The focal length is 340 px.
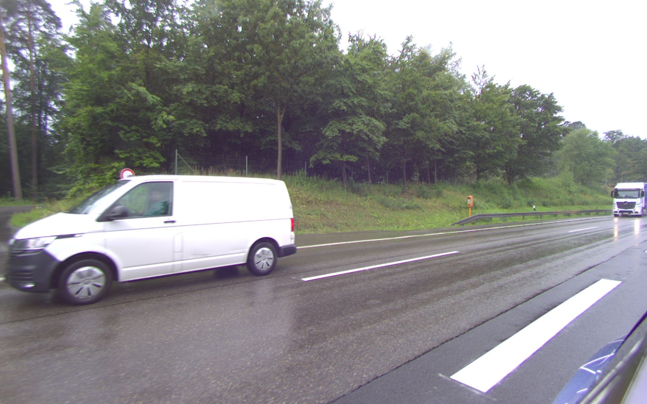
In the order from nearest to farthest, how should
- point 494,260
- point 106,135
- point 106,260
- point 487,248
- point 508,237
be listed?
point 106,260, point 494,260, point 487,248, point 508,237, point 106,135

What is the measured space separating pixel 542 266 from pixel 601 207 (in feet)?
182

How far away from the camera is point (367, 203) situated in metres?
21.7

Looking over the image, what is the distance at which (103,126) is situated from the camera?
707 inches

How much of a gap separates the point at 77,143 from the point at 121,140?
2.19 meters

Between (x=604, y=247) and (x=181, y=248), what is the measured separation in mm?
12910

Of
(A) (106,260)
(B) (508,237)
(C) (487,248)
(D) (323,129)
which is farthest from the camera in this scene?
(D) (323,129)

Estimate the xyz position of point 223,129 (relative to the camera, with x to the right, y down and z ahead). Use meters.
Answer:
(-6.52, -4.52, 21.99)

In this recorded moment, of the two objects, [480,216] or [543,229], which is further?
[480,216]

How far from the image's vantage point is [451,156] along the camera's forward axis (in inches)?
1411

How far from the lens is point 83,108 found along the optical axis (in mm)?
16561

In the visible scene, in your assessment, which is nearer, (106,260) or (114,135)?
(106,260)

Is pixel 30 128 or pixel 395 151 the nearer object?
pixel 395 151

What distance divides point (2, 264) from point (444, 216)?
76.3ft

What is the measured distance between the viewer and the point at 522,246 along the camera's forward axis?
11.5 m

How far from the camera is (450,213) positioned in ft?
84.7

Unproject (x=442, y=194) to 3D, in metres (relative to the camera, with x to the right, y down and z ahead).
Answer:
(10.58, -0.62, 30.61)

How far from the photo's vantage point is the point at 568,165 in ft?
189

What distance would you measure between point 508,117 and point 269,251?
36412 millimetres

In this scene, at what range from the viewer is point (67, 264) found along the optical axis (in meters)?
4.78

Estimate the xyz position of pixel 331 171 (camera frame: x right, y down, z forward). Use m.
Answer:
(0.90, -3.31, 38.59)

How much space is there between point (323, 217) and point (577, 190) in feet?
186

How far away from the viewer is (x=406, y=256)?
358 inches
